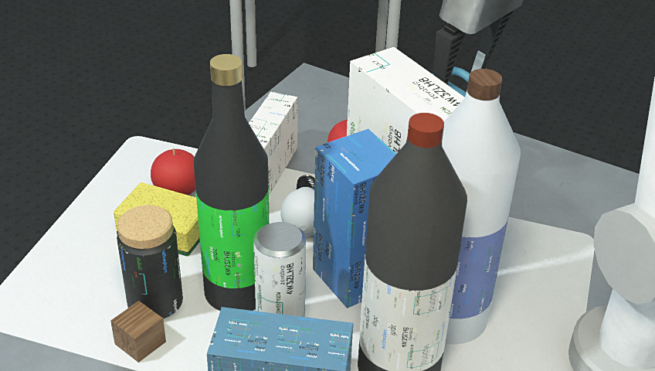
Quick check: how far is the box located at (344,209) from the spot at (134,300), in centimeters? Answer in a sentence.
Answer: The distance of the box located at (344,209) from the spot at (134,300) is about 24.9cm.
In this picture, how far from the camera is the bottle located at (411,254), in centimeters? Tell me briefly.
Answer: The bottle located at (411,254) sits 79.8cm from the camera.
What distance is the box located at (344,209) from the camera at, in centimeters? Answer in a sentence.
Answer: Measured from the camera, the box located at (344,209) is 94.3cm away.
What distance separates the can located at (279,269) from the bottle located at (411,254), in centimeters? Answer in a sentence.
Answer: A straight line from the can located at (279,269) to the bottle located at (411,254) would be 16.2cm long.
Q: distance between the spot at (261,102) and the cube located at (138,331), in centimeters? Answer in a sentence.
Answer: Measured point to point, the spot at (261,102) and the cube located at (138,331) are 50.7cm apart.
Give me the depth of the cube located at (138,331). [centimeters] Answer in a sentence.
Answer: Seen from the camera, the cube located at (138,331) lies at a depth of 93.2cm.
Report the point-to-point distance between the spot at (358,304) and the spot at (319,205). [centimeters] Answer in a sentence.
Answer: From the spot at (358,304) to the spot at (319,205) it is 12.5cm.
